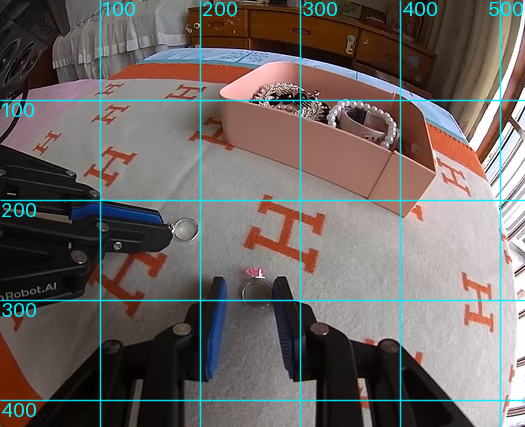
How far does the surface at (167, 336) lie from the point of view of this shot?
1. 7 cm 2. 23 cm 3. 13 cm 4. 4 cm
1. 7 cm

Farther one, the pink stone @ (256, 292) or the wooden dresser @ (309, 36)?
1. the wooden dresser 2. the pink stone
1. the wooden dresser

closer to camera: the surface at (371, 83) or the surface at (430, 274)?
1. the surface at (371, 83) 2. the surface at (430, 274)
2. the surface at (430, 274)

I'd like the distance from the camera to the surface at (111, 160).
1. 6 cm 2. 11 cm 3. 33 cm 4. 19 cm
4. 19 cm

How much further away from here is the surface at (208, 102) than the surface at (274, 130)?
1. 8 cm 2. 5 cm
1. 8 cm

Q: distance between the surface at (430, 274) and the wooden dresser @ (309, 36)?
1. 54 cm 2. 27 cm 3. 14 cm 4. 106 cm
4. 106 cm

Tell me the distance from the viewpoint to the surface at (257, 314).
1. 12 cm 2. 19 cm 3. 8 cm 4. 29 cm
1. 12 cm

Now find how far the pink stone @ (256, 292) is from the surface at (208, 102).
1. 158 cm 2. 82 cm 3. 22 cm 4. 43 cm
3. 22 cm

